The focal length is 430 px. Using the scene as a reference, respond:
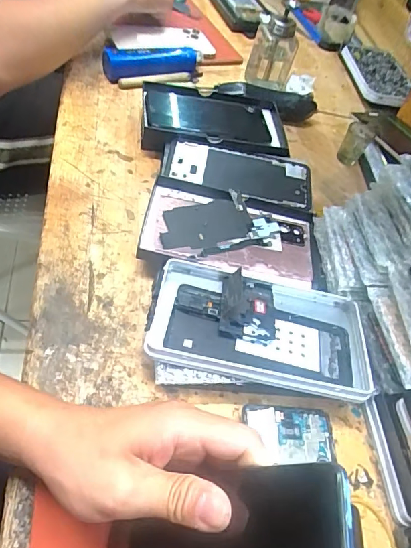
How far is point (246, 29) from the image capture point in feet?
2.345

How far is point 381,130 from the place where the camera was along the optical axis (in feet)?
1.975

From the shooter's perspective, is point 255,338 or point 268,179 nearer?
point 255,338

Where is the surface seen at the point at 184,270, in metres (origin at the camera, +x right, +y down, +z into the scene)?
(-0.020, -0.003, 0.396)

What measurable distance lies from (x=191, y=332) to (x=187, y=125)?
10.65 inches

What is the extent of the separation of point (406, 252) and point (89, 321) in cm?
27.0

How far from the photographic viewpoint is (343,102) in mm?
648

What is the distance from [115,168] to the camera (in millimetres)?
486

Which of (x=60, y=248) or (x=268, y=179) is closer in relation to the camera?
(x=60, y=248)

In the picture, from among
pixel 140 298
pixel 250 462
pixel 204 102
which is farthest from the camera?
pixel 204 102

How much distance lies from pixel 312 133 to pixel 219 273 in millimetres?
312

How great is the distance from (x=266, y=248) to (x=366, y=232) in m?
0.095

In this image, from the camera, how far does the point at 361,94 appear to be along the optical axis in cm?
64.1

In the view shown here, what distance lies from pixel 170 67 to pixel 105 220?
276mm

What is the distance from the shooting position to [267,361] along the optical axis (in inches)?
13.54

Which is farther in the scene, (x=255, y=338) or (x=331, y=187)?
(x=331, y=187)

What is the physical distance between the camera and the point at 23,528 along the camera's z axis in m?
0.272

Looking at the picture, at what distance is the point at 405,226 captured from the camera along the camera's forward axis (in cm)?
35.1

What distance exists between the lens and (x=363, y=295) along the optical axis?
38.4 cm

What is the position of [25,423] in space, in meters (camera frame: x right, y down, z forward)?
(-0.106, 0.088, 0.252)

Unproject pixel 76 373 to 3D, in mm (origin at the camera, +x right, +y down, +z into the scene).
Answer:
(-102, 78, 337)

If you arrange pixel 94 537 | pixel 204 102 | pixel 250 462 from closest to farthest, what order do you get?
pixel 250 462 → pixel 94 537 → pixel 204 102

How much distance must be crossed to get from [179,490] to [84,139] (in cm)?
40.3
